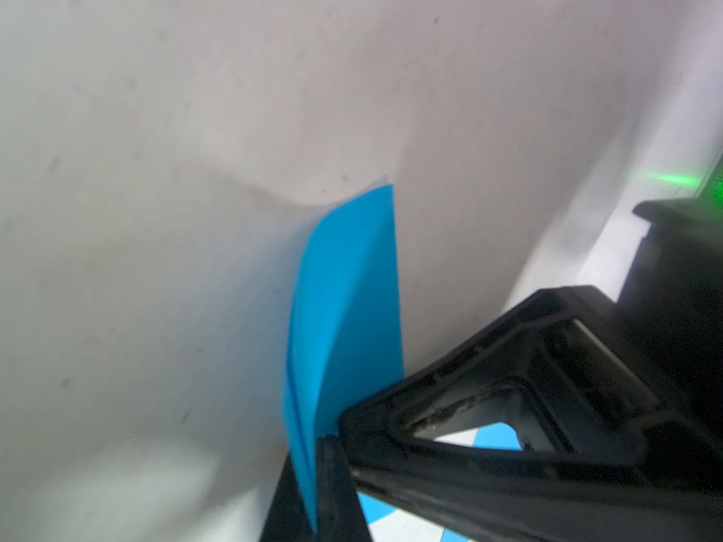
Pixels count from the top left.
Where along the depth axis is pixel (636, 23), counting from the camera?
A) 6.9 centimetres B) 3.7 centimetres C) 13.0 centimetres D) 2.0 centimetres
C)
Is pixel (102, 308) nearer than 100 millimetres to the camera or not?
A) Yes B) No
A)
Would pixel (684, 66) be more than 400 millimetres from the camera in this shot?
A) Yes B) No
B)
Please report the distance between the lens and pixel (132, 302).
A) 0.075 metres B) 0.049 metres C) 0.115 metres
B)
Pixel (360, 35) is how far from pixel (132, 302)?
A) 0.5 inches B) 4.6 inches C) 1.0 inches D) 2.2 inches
D)
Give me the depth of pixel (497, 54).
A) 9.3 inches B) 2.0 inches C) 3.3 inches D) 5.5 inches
C)
